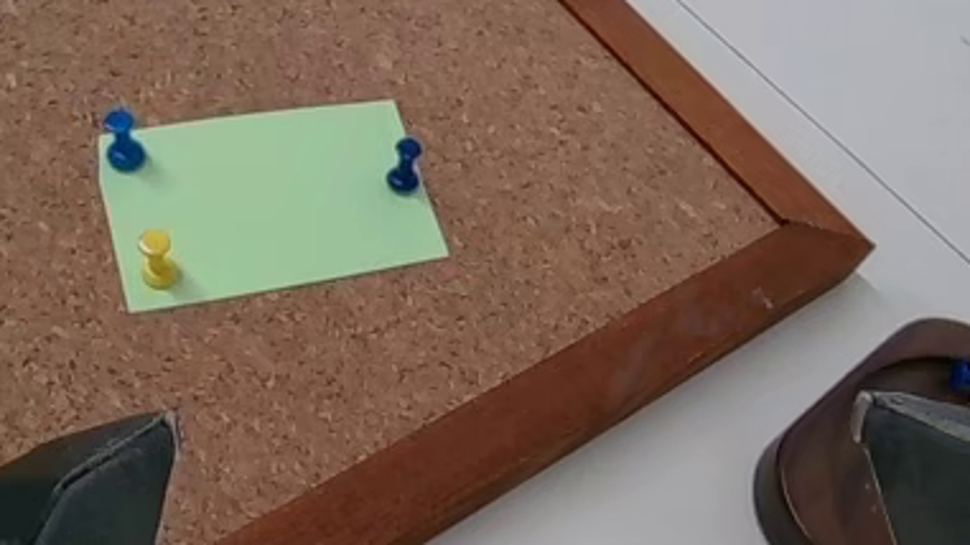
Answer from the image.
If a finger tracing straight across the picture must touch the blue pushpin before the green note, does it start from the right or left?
Left

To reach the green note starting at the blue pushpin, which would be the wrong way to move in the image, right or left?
Left

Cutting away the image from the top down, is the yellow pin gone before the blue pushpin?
No

